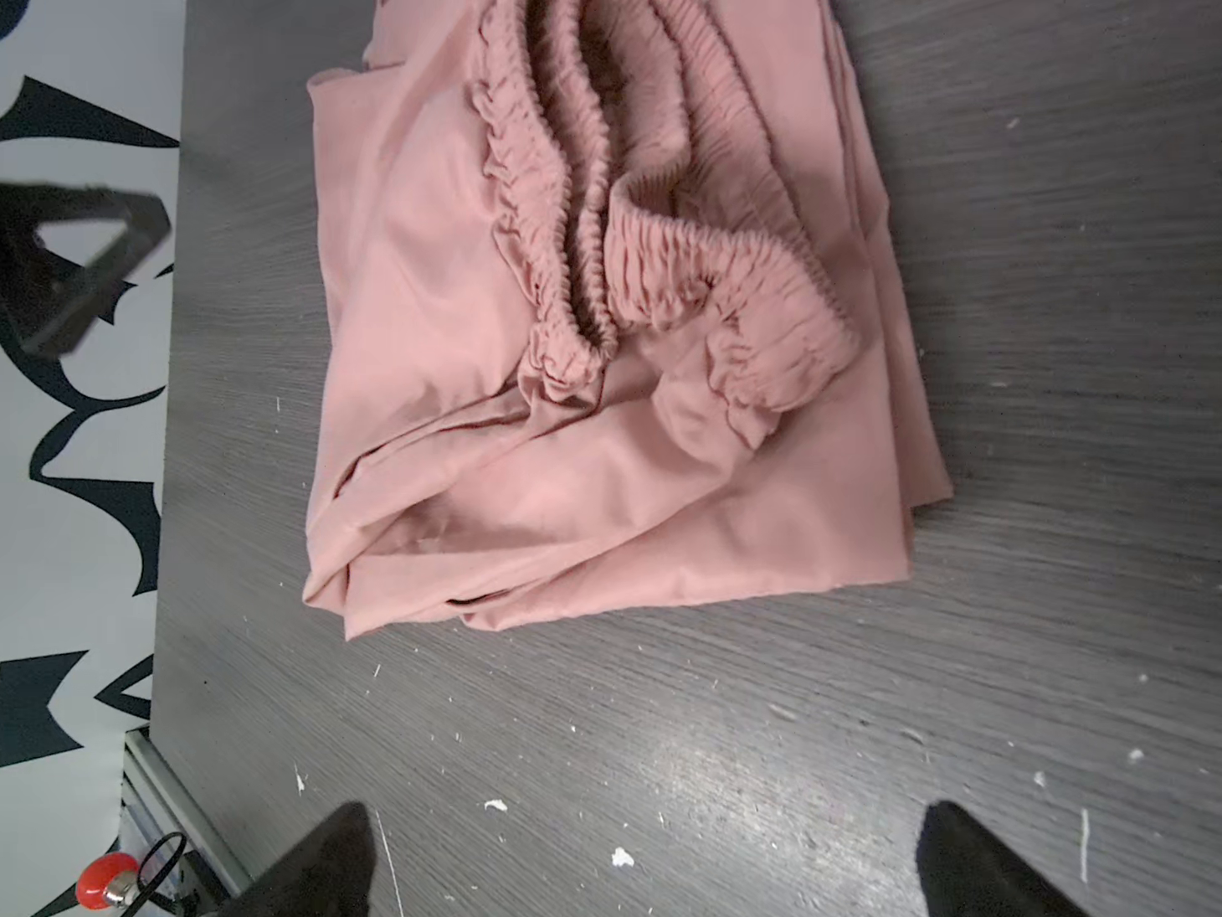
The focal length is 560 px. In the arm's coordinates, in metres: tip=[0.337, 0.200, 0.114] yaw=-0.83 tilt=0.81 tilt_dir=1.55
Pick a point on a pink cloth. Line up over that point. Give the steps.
Pink cloth: pixel (628, 406)
Going straight down, the gripper lands at: (850, 692)
Error right in the image: about -0.048 m
Error up in the image: about 0.082 m
Image right, in the arm's axes = (cos(yaw), sin(yaw)) = (cos(-0.83), sin(-0.83)) = (0.675, -0.738)
Image up, in the arm's axes = (-sin(yaw), cos(yaw)) = (0.738, 0.675)
Move = error right * image right + error up * image up = -0.048 * (0.675, -0.738) + 0.082 * (0.738, 0.675) = (0.028, 0.091) m
Goal = tip + move = (0.337, 0.200) + (0.028, 0.091) = (0.365, 0.291) m
Distance to move = sqrt(0.028^2 + 0.091^2) = 0.095 m
Lined up to begin with (within 0.02 m)? 0.095 >= 0.02, so no
